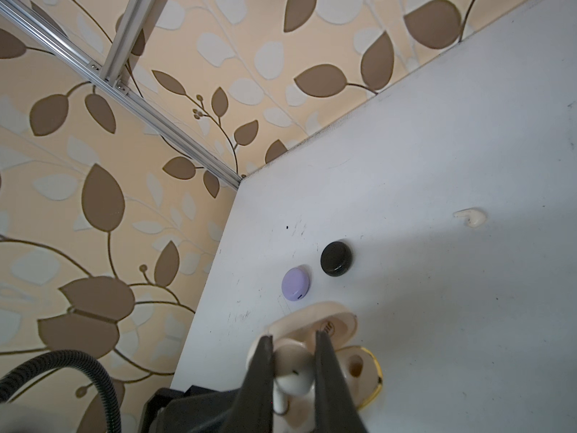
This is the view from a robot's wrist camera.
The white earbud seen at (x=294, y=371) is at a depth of 0.091 m.
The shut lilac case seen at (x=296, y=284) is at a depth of 0.379 m.
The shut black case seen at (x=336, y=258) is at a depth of 0.348 m.
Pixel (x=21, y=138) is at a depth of 0.498 m.
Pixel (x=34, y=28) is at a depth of 0.544 m.
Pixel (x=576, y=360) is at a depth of 0.174 m.
